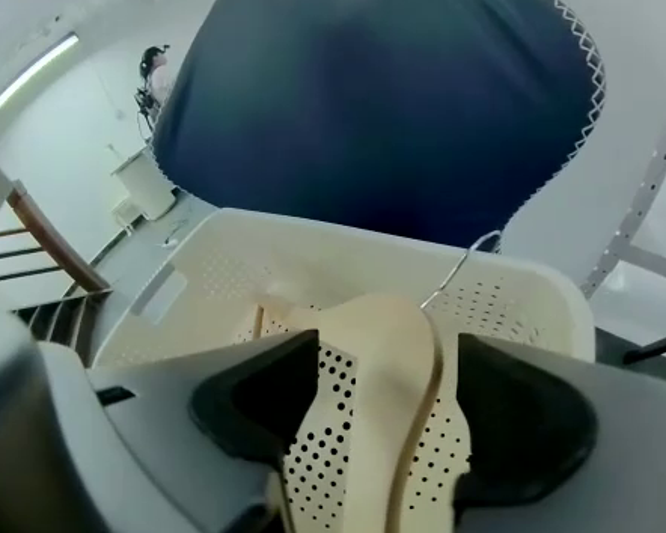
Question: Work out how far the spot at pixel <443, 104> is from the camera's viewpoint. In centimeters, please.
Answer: ~13.1 centimeters

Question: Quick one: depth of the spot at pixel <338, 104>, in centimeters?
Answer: ~16.9 centimeters

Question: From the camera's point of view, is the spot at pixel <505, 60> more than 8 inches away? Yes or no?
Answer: no

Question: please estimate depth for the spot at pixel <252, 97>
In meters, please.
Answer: ~0.198 meters

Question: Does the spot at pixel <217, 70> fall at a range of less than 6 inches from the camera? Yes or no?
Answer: no

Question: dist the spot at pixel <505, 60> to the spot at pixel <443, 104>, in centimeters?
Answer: ~5.7 centimeters

